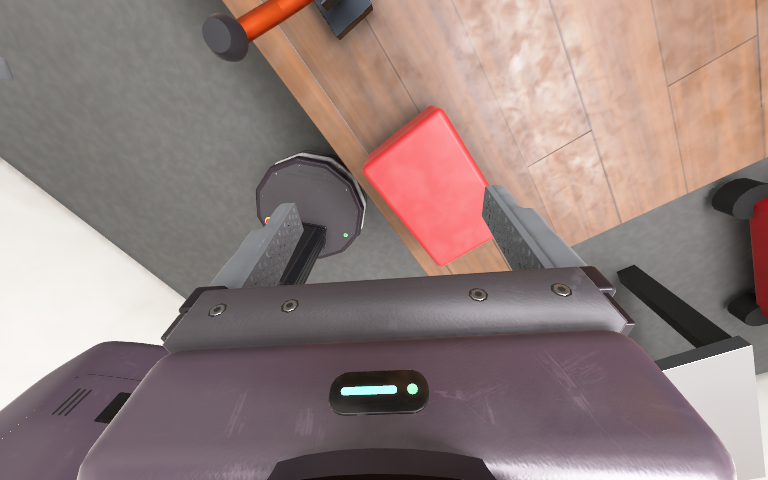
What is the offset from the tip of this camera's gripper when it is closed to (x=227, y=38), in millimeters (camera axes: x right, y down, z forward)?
(-202, -238, 181)

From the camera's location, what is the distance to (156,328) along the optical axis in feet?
5.623

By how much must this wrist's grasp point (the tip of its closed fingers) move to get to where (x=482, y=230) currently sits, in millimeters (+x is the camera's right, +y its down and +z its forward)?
(198, -1, 389)

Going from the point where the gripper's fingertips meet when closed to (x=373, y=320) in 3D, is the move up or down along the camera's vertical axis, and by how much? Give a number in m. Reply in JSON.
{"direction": "down", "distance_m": 0.039}

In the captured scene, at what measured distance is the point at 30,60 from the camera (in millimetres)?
1261

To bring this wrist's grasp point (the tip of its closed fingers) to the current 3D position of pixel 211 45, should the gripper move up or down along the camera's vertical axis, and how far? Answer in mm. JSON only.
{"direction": "up", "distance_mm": 232}

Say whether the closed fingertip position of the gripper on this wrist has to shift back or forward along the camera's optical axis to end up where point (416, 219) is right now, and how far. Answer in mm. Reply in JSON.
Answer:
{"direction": "forward", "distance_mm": 384}

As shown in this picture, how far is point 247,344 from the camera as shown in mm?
66

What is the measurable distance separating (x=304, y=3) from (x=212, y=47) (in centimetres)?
14.9

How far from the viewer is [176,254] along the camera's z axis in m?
1.762

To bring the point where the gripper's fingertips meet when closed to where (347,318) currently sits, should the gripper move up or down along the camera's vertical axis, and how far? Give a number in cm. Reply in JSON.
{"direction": "down", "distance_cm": 3.8}

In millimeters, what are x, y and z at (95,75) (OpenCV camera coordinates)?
(-1366, -779, 1279)

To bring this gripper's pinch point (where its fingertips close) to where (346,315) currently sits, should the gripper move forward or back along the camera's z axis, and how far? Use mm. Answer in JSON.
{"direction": "back", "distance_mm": 94}

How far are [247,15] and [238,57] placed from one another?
56 millimetres

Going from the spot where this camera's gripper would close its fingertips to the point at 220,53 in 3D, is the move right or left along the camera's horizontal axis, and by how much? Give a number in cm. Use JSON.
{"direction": "left", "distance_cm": 21.7}

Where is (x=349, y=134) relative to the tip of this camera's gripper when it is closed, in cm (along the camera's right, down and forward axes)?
(-7.9, -21.4, 43.4)

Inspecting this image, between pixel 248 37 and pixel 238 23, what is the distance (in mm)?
18

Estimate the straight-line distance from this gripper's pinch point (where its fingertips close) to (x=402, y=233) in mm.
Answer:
549

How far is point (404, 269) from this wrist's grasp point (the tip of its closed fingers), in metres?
1.592

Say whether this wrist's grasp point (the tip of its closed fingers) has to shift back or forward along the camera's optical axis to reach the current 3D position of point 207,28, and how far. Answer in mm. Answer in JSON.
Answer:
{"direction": "forward", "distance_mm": 177}
